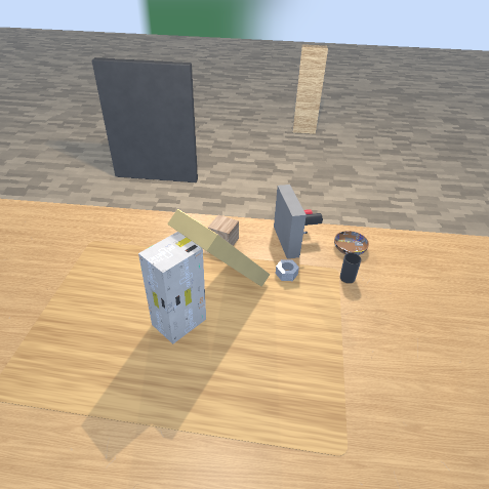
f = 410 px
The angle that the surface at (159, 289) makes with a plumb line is 0 deg.
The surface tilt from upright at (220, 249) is 0 deg.
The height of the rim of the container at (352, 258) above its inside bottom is 4 cm.
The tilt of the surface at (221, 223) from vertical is 90 deg.
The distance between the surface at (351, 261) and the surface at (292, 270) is 12 cm.
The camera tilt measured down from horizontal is 40 deg.
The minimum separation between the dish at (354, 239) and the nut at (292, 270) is 11 cm.
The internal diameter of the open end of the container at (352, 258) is 3 cm.
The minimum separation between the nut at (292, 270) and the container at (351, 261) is 8 cm.
